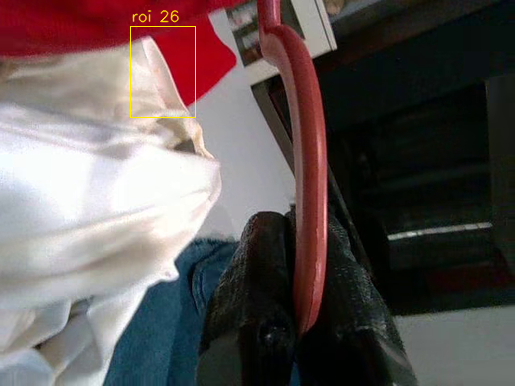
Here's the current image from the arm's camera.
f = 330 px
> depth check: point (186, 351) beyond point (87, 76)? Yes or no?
yes
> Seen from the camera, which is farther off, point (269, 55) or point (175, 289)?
point (175, 289)
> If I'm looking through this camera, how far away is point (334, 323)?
5.7 cm
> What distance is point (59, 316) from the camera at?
14.2 cm
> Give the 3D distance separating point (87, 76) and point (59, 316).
11.5 cm
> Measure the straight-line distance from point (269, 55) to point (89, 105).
12.2 cm
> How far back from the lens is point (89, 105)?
16.1 cm
